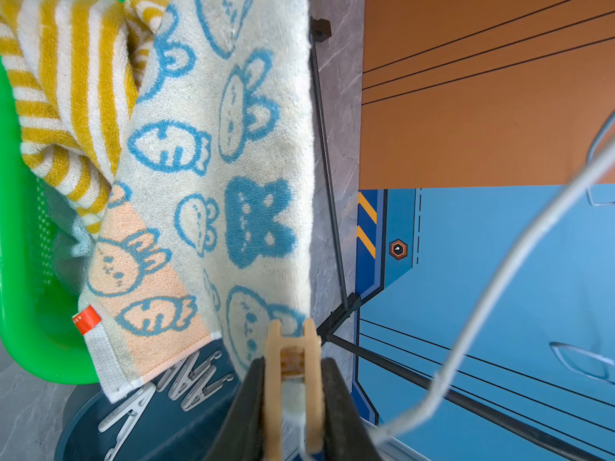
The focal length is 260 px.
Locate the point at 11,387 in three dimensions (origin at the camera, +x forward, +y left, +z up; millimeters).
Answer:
(227, 275, -136)

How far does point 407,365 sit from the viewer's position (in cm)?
65.1

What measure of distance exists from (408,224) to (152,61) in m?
0.575

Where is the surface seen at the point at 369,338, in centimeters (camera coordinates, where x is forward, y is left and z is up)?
(70.8, -16.4, -26.8)

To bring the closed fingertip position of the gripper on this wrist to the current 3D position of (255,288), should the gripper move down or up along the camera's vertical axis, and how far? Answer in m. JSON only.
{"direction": "up", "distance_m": 0.019}

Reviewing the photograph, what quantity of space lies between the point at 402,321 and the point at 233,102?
638 millimetres

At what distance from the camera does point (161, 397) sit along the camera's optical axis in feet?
1.080

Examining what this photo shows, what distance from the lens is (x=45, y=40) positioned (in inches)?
5.53

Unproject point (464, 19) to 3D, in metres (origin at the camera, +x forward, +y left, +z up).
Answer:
(0.517, -0.307, 0.389)

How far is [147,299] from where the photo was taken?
0.211m

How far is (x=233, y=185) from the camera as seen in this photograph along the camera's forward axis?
0.480 feet

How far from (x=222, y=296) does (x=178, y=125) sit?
11.2 cm

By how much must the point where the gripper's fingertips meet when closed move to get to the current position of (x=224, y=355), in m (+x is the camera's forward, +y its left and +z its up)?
(0.301, 0.125, -0.131)

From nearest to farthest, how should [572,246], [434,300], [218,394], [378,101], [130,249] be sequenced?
[130,249] < [218,394] < [572,246] < [434,300] < [378,101]

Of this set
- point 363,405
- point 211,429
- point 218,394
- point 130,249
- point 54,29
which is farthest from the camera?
point 363,405

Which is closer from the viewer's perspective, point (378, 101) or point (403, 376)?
point (403, 376)

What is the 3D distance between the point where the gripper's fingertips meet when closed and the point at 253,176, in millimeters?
87

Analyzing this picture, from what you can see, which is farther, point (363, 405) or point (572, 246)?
point (363, 405)

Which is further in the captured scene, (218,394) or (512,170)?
(512,170)

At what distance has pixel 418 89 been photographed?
0.580m

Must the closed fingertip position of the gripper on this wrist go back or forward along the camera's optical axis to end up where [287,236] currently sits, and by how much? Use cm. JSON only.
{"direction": "forward", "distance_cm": 2.7}

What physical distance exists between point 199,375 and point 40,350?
221mm

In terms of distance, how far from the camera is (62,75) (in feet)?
0.485

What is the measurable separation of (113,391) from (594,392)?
68.2 centimetres

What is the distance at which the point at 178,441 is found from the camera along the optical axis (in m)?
0.347

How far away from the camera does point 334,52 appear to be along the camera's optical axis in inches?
22.14

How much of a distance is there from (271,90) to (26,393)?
1.137ft
